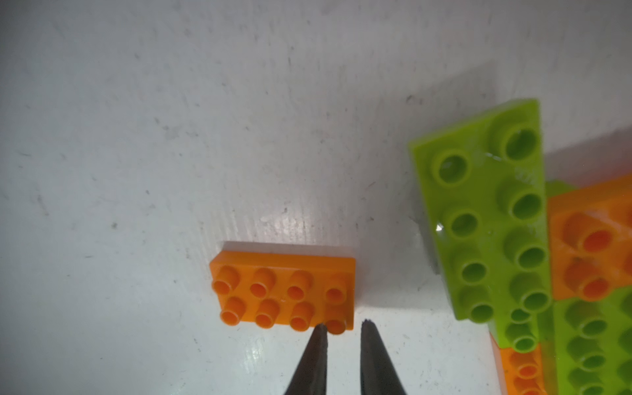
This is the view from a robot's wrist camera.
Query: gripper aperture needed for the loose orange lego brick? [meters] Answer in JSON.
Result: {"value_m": 0.032}
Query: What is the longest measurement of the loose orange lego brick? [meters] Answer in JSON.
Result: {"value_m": 0.062}
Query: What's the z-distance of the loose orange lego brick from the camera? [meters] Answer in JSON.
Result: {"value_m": 0.099}
